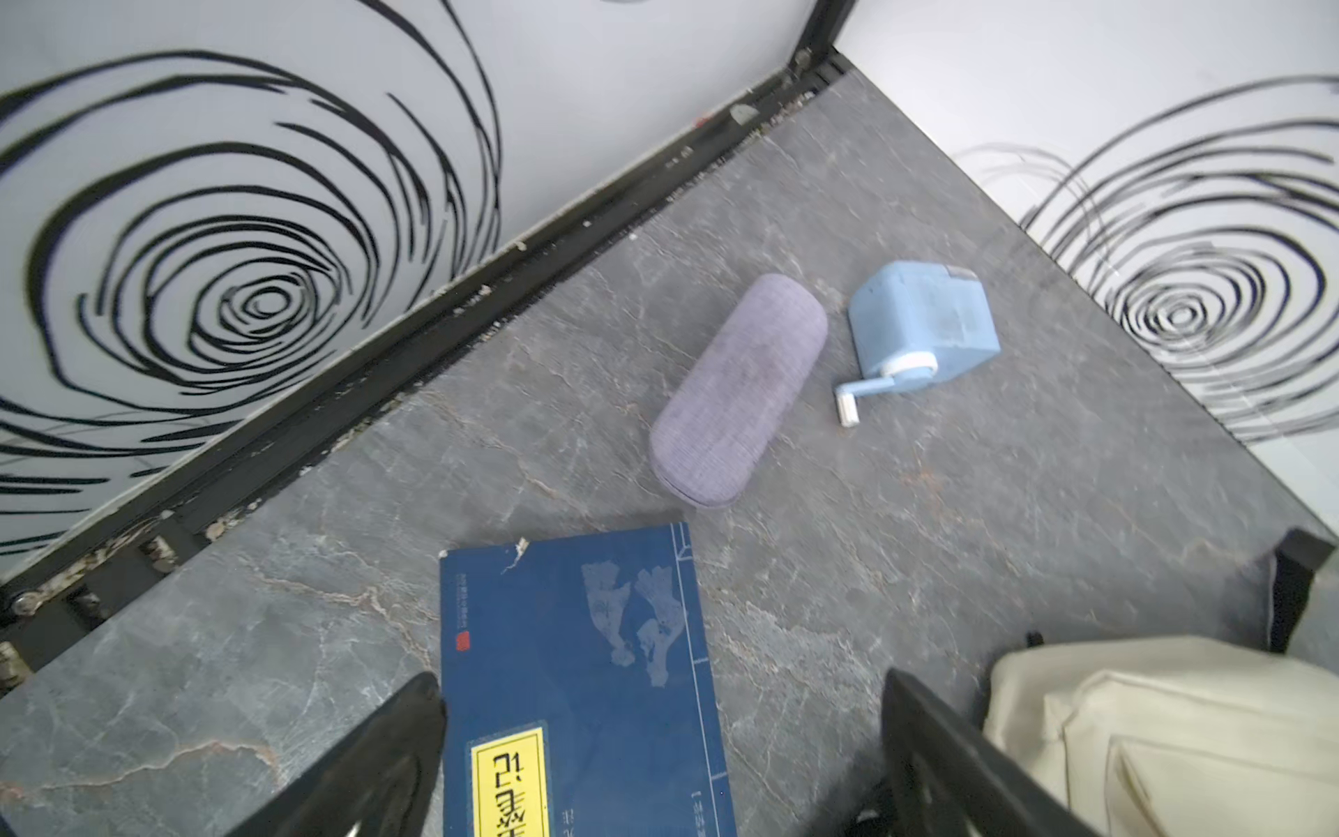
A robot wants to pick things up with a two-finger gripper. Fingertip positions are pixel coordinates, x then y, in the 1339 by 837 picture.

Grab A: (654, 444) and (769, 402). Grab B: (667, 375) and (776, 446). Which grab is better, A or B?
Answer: B

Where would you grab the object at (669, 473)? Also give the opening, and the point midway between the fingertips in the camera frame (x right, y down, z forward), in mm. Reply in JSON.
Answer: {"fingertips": [[685, 349], [786, 431]], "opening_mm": 82, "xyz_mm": [46, -20, 301]}

